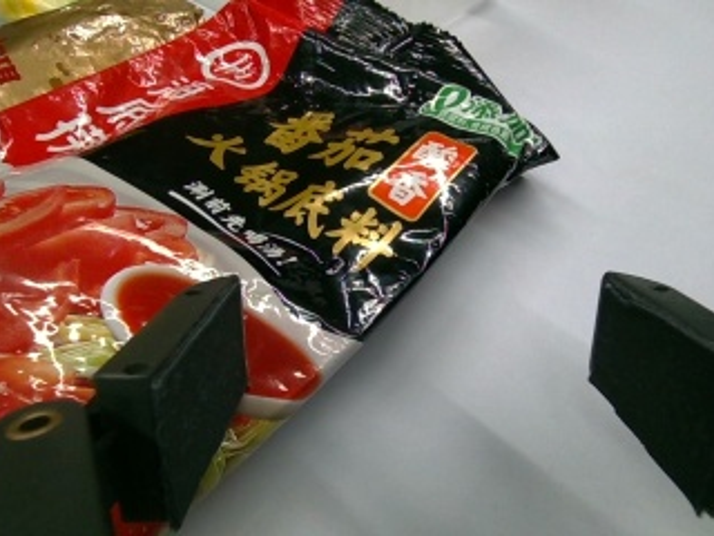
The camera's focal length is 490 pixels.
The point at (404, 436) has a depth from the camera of 4.8 inches.
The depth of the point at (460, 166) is 5.5 inches.
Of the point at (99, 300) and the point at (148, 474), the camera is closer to the point at (148, 474).
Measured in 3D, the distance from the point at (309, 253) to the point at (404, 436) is 2.1 inches.
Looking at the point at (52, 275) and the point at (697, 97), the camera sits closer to the point at (52, 275).
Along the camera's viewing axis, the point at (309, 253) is 4.9 inches out.
